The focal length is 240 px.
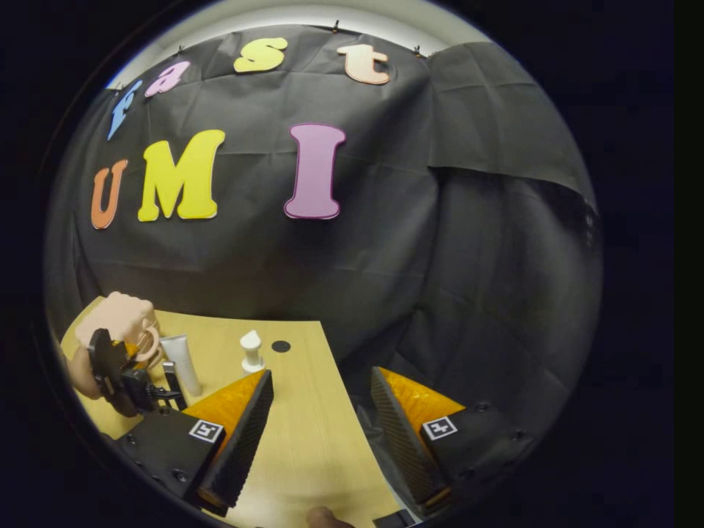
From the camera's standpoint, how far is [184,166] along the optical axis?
55.8 centimetres

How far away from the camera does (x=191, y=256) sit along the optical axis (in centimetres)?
63.6

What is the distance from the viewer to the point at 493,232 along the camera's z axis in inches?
26.30

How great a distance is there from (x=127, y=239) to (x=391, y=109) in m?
1.062

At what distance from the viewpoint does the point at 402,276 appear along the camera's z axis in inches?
35.82

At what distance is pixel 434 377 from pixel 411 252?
561 mm

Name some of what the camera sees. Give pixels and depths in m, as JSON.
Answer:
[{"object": "black cloth wall", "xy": [439, 257], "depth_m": 0.862}, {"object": "wooden table", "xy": [292, 447], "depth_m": 0.316}]

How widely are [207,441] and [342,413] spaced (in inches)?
19.61

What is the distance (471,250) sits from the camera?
2.447 ft

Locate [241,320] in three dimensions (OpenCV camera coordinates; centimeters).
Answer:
(-37.2, 21.5, 73.6)

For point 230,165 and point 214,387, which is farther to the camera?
point 230,165

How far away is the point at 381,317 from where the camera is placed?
92.8 centimetres

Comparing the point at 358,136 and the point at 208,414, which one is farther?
the point at 358,136

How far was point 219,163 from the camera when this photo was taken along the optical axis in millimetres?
595

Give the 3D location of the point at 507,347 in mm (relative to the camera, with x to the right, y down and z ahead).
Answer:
(491, 268, 582)

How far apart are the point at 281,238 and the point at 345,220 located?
0.216m

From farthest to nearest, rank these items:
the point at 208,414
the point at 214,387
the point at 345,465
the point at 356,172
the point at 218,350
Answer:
the point at 356,172
the point at 218,350
the point at 214,387
the point at 345,465
the point at 208,414

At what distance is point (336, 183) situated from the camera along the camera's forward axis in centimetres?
72.7
